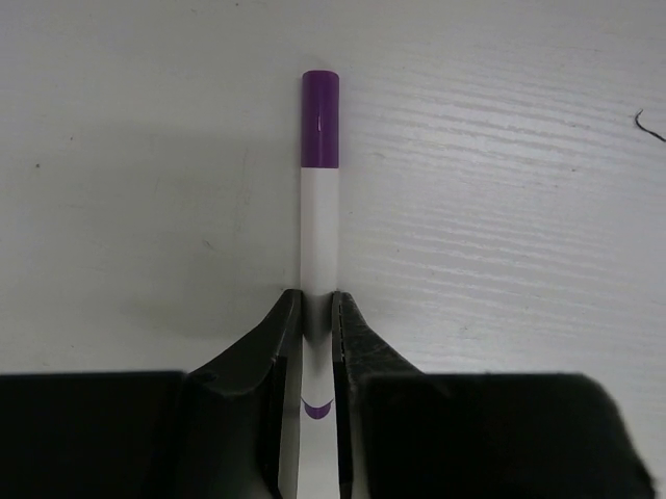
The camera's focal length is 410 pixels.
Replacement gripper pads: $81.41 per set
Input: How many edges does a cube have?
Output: Twelve edges
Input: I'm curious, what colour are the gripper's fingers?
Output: The gripper's fingers are black.
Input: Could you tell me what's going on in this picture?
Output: A gripper's two fingers are positioned around a marker-like stick with a white body and a coloured end, lying on a pale surface.
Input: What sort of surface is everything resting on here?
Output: It's a pale, whitish surface with faint grain-like lines.
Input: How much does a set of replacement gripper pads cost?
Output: A set of replacement gripper pads costs $81.41.
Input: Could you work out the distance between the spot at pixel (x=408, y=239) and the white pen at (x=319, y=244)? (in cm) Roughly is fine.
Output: 3 cm
